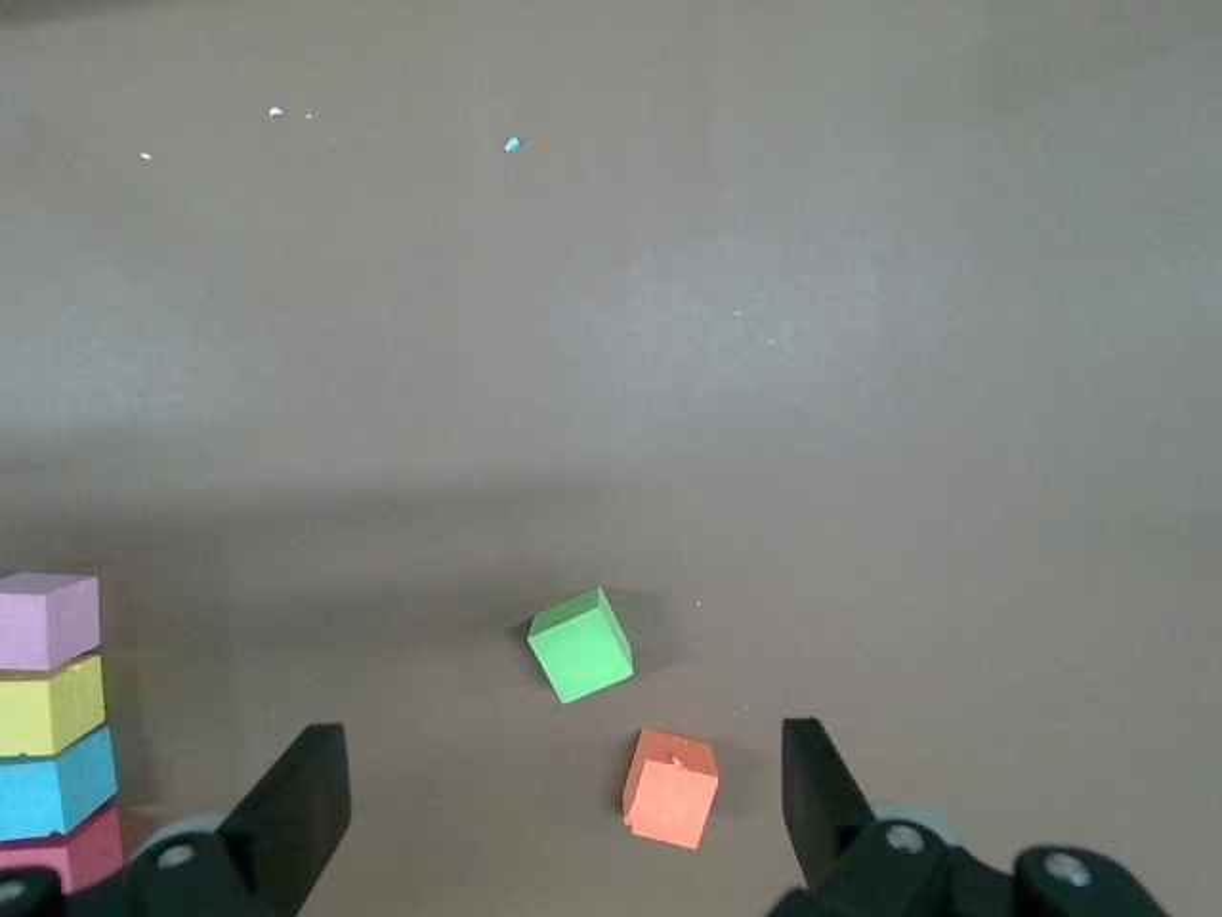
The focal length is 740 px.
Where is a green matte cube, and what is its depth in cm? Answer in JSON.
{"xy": [579, 646], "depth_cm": 55.8}
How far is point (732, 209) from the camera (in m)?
0.59
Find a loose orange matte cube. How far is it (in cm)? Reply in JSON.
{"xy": [673, 788], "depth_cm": 56.9}
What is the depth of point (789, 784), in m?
0.15
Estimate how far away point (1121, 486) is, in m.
0.61
